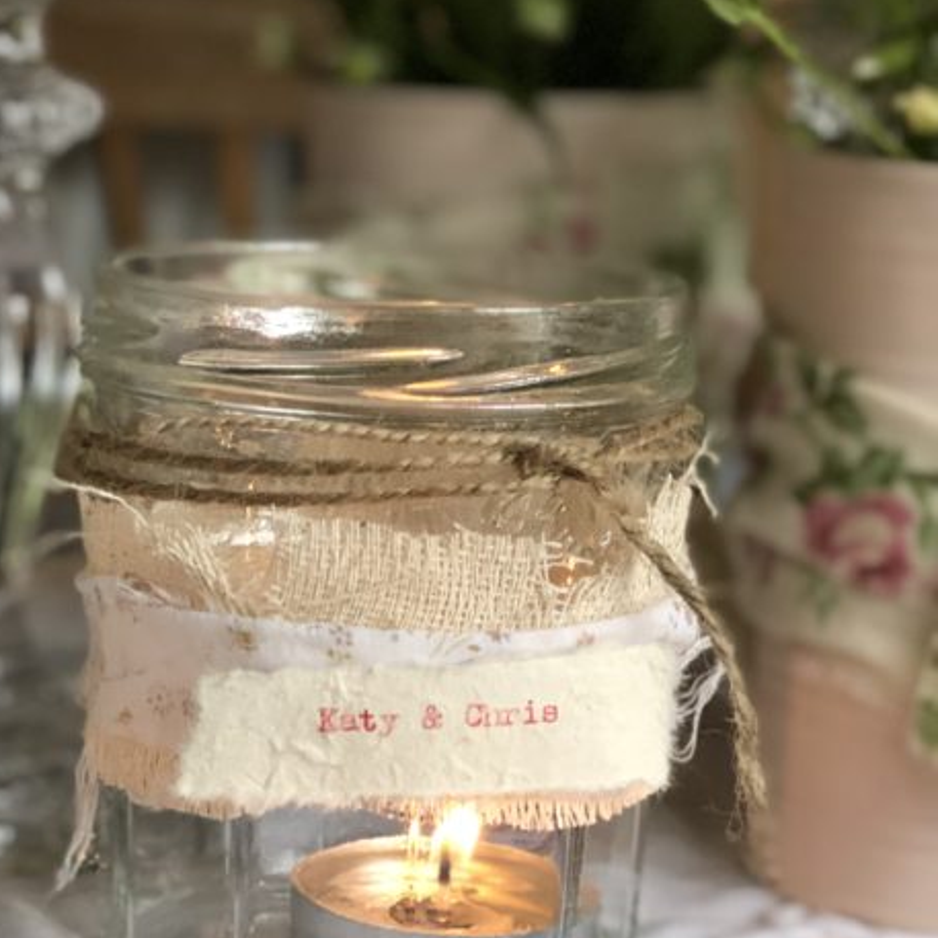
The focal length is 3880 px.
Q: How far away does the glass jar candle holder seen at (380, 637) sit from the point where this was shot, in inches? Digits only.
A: 20.5
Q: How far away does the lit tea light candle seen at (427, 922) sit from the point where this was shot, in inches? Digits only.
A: 20.9
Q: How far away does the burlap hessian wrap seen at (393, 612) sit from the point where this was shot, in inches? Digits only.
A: 20.5
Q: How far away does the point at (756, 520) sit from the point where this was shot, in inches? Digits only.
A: 23.7
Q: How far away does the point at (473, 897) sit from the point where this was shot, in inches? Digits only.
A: 21.1
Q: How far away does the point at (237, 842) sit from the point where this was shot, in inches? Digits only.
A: 21.2
